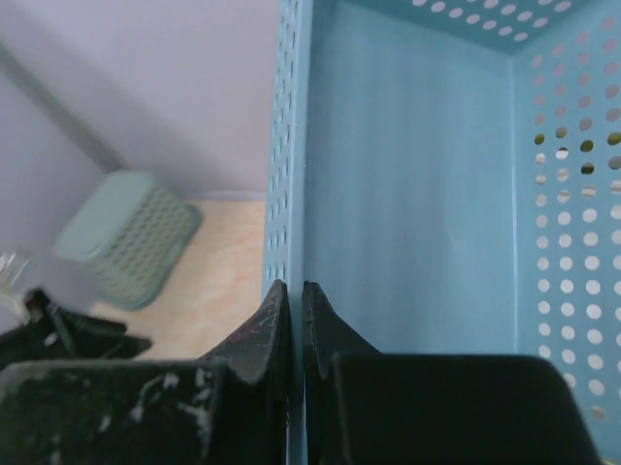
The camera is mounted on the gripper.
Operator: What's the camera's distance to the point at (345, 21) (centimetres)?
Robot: 24.3 centimetres or so.
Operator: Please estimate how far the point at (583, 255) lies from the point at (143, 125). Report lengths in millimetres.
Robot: Approximately 855 millimetres.
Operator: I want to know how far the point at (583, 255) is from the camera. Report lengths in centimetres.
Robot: About 22.9 centimetres.
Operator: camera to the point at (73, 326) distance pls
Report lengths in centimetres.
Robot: Estimated at 39.4 centimetres.
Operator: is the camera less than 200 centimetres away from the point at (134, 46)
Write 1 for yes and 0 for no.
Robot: 1
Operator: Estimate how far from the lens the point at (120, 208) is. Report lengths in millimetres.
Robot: I'd say 799 millimetres.
